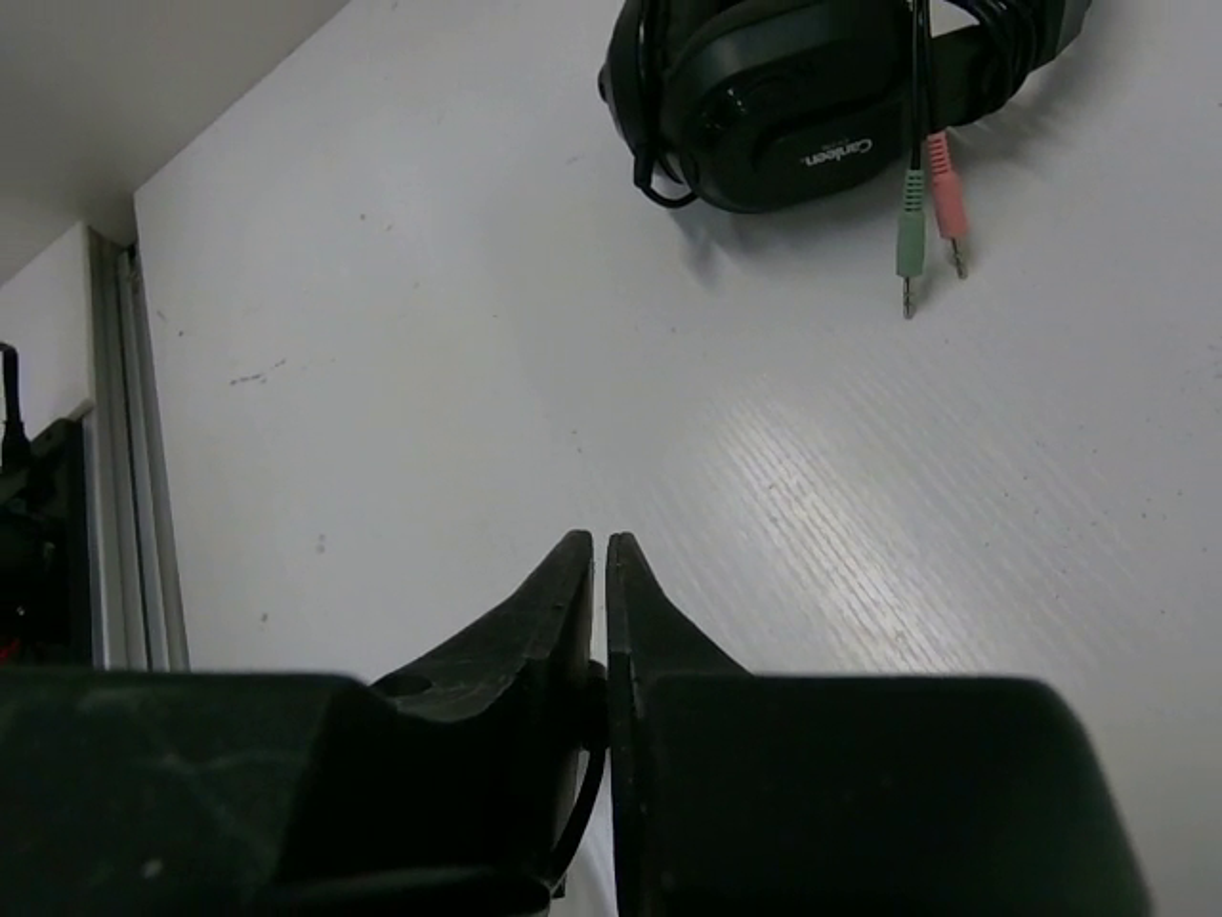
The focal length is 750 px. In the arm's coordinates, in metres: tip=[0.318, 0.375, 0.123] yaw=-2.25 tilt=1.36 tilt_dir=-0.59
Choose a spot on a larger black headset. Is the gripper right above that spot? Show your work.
Larger black headset: at (770, 104)
Spot straight below the gripper: (745, 653)
Gap right in the picture: about 0.039 m
Gap up in the picture: about 0.156 m
Picture right, in the arm's axes = (cos(yaw), sin(yaw)) = (cos(-2.25), sin(-2.25)) = (-0.628, -0.778)
Picture up, in the arm's axes = (-sin(yaw), cos(yaw)) = (0.778, -0.628)
Move = gap right * picture right + gap up * picture up = 0.039 * (-0.628, -0.778) + 0.156 * (0.778, -0.628) = (0.097, -0.128) m
Target = tip + move = (0.318, 0.375) + (0.097, -0.128) = (0.415, 0.247) m
Distance to move = sqrt(0.097^2 + (-0.128)^2) = 0.161 m
Lined up (within 0.02 m)? 0.161 >= 0.02, so no
